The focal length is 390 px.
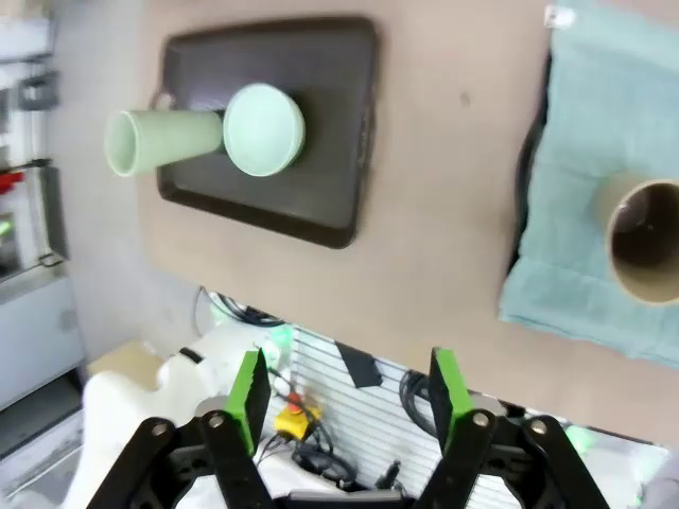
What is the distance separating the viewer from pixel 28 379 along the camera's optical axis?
2.97 meters

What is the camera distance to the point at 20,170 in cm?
289.0

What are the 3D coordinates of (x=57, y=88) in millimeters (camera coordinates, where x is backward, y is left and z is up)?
(-2465, 2524, 1534)

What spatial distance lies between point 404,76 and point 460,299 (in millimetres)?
271

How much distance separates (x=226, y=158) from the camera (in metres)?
0.55

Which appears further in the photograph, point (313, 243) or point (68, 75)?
point (68, 75)

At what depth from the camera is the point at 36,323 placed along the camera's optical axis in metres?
3.05

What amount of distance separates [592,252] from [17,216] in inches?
182.30

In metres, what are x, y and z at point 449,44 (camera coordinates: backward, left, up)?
(-0.361, -0.113, 0.237)

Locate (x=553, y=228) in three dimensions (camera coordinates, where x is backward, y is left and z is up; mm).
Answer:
(-365, -220, 36)

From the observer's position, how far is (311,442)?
85.6cm

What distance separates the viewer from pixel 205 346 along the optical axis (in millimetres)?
734

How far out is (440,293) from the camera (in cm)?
46.4

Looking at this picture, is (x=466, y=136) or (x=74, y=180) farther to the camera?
(x=74, y=180)

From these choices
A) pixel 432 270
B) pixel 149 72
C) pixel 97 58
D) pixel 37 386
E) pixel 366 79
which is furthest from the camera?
pixel 37 386

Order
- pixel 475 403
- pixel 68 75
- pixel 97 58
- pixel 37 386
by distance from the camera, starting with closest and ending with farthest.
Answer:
pixel 475 403 < pixel 97 58 < pixel 68 75 < pixel 37 386

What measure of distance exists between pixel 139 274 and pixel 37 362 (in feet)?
7.16

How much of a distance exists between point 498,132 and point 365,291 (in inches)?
10.44

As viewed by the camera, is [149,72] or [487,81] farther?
[149,72]

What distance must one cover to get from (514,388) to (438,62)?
411mm

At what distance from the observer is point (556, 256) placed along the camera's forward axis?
371mm

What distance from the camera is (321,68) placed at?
1.432 feet

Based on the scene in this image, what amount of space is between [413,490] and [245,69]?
931 mm
